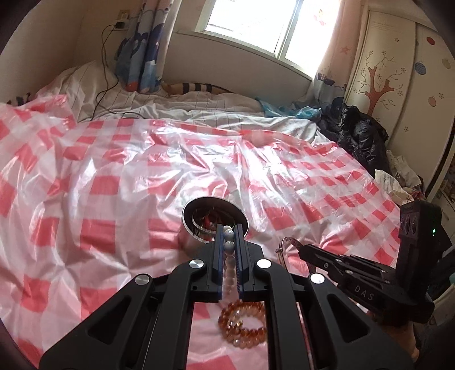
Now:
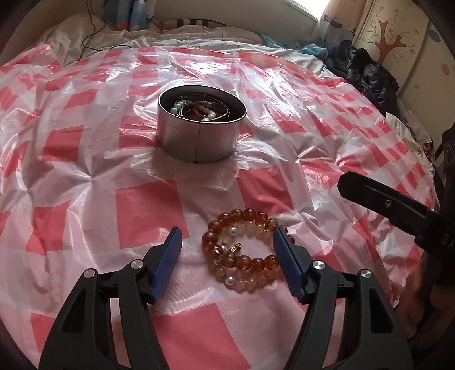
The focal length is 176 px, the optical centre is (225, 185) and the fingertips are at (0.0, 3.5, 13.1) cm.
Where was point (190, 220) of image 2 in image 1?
[210, 307]
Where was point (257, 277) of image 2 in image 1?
[253, 340]
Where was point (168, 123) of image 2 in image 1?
[189, 238]
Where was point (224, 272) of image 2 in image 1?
[232, 338]
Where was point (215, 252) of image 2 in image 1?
[227, 327]
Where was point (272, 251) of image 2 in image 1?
[263, 324]
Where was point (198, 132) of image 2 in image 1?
[212, 248]
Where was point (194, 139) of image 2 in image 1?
[209, 252]
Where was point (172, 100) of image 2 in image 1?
[189, 212]
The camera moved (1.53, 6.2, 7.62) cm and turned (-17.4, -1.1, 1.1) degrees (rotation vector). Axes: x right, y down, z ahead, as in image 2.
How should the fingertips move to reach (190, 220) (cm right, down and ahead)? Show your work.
In image 1: (210, 307)
Lens distortion: too large to triangulate
Depth by eye: about 13.8 cm
Right of the camera = (x - centre x) * depth / focal length = (190 - 225) * 13.8 / 176 = -2.7 cm
Down from the camera = (y - centre y) * depth / focal length = (220 - 185) * 13.8 / 176 = 2.7 cm
From the fingertips = (right, down, depth) - fingertips = (-2.7, 2.7, 13.8) - (0.0, 3.5, 13.1) = (-2.7, -0.8, 0.7) cm
If I closed now, would that point be between the fingertips? maybe
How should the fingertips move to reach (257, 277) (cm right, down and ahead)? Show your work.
In image 1: (253, 340)
Lens distortion: too large to triangulate
Depth by eye: about 11.8 cm
Right of the camera: about 2.4 cm
Down from the camera: about 7.0 cm
From the fingertips = (right, down, depth) - fingertips = (2.4, 7.0, 11.8) - (0.0, 3.5, 13.1) = (2.4, 3.5, -1.3) cm
If I closed now, would that point be between the fingertips? no
